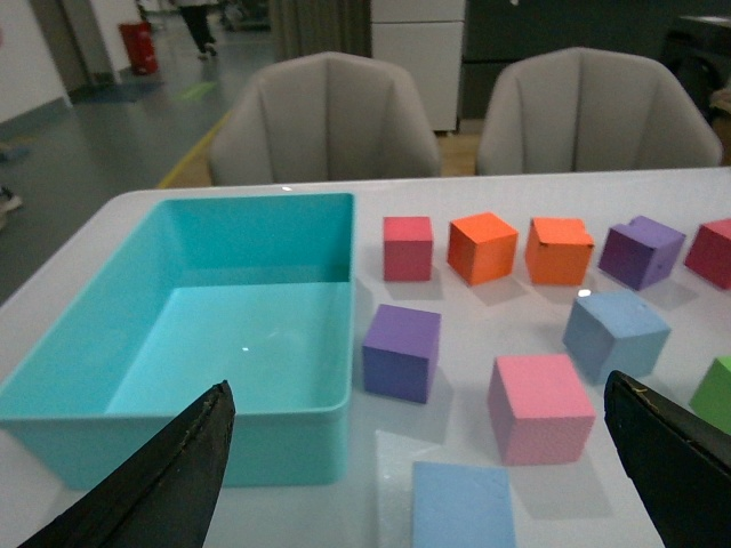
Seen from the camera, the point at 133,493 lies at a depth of 67 mm.
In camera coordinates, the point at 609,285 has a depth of 547 mm.
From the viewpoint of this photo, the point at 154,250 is 523 mm away.
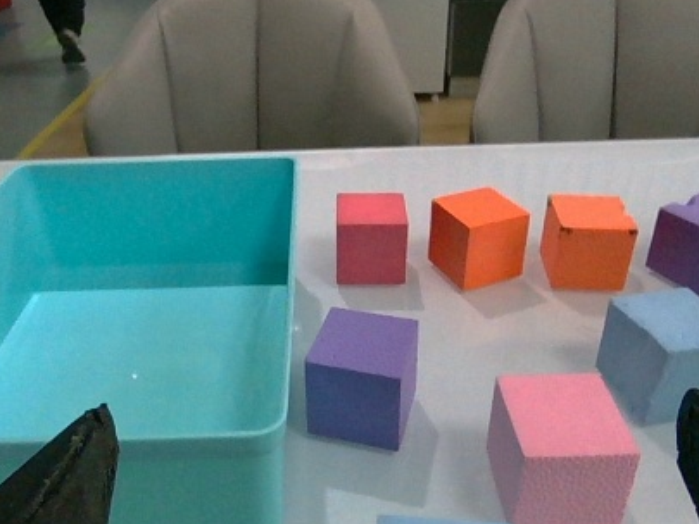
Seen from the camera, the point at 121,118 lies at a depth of 985 mm.
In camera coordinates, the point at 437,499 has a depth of 402 mm.
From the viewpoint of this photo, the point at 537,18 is 1019 mm away.
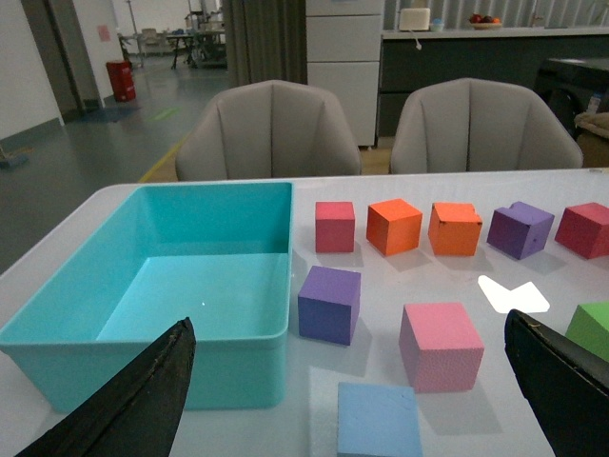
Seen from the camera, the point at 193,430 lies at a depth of 343 mm.
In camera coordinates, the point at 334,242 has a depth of 577 mm.
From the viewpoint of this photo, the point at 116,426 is 66 mm away.
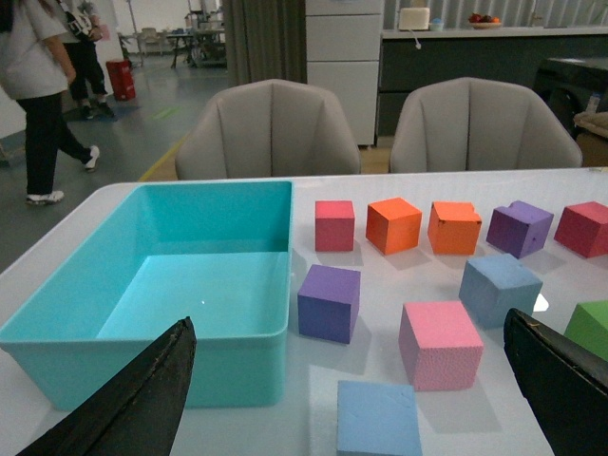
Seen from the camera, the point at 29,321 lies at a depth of 336 mm.
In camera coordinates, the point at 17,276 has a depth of 559 mm.
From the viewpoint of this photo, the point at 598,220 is 532 mm away.
